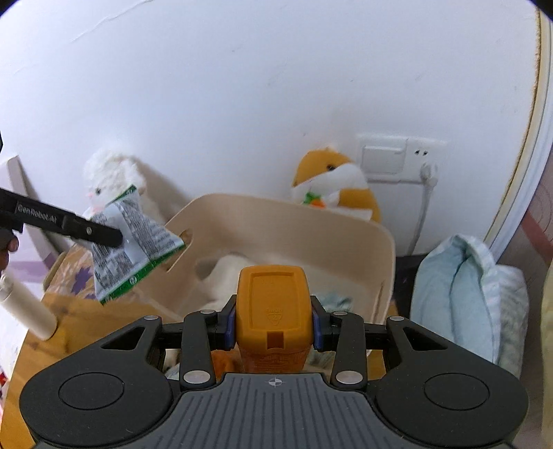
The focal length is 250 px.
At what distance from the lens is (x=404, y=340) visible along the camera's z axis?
7.1 centimetres

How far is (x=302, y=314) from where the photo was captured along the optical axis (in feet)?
0.351

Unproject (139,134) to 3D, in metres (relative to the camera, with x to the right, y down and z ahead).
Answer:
(-0.236, -0.192, 0.384)

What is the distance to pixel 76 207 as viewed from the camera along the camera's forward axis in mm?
504

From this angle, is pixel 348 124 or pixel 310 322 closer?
pixel 310 322

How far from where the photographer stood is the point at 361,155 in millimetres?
398

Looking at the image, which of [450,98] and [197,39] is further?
[450,98]

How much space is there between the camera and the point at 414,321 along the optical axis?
38.0 cm

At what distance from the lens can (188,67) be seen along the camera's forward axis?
30.7 cm

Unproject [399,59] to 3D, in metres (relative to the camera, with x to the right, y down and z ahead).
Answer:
(0.190, -0.273, 0.277)

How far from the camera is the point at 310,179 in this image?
354mm

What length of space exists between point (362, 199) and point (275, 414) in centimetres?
34.3

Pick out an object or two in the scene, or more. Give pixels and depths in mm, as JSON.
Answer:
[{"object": "orange bottle", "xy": [274, 304], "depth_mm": 111}]

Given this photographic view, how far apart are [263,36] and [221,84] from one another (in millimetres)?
99

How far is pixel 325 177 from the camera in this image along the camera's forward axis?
350mm

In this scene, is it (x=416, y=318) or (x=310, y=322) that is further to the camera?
(x=416, y=318)

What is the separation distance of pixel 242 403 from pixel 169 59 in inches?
16.67

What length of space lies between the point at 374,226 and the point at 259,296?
9.40 inches
